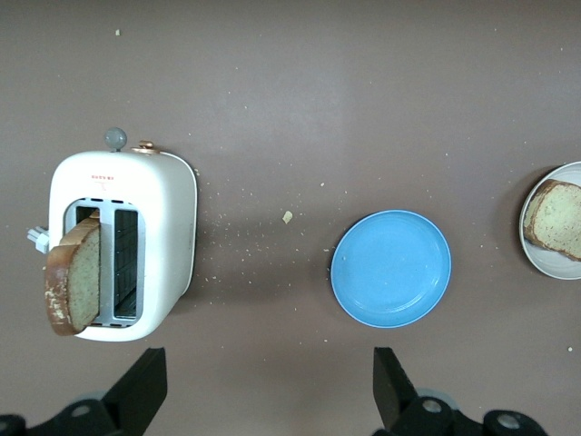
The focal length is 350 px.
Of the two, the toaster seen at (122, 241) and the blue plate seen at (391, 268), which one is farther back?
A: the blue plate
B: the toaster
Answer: A
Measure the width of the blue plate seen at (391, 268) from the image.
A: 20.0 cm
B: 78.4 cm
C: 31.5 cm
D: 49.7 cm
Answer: A
